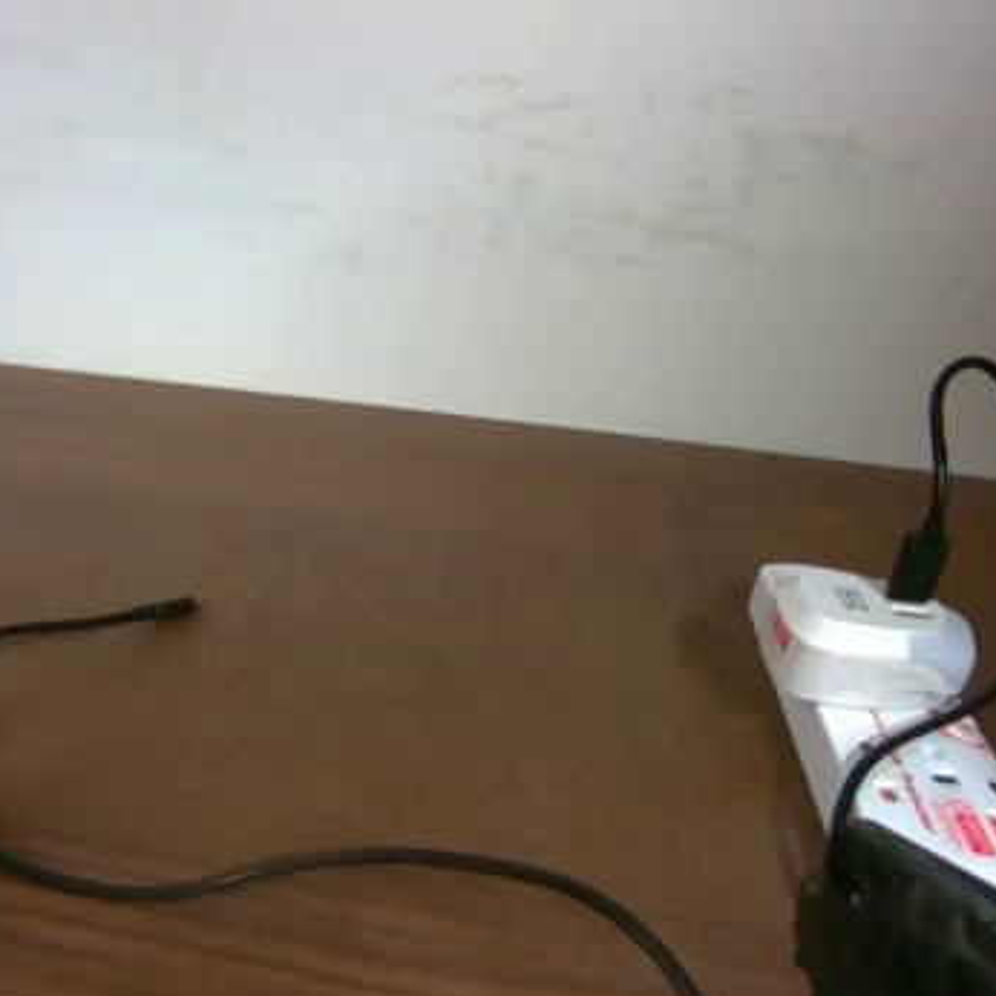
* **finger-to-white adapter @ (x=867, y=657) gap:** 29.9 centimetres
